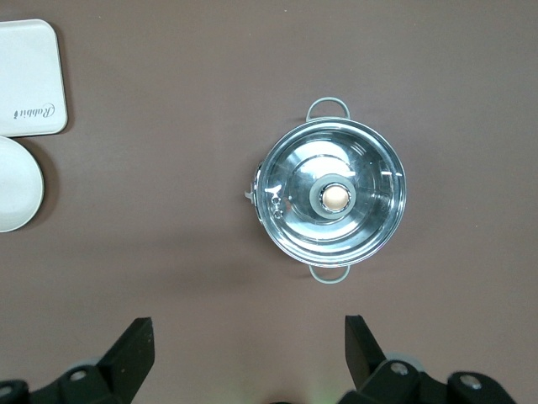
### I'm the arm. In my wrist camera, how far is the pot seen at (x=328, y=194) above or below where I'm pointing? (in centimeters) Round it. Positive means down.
-4

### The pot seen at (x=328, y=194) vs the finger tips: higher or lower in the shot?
higher

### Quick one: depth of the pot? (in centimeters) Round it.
47

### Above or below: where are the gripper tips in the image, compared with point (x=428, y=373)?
above

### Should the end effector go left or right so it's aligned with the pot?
right

